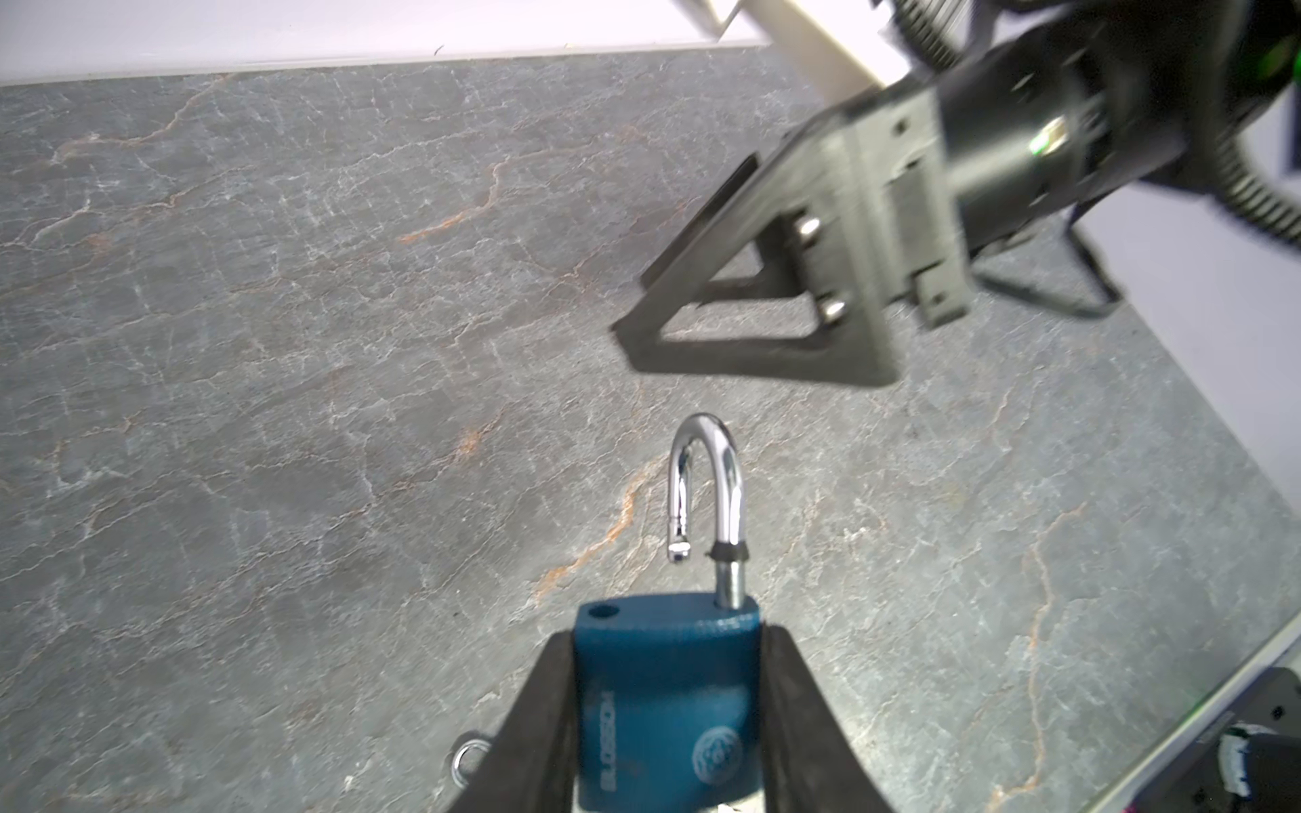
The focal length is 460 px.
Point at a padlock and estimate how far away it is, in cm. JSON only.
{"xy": [666, 653], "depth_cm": 8.1}
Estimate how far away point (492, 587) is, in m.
0.277
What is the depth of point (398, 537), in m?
0.278
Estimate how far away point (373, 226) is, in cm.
35.5
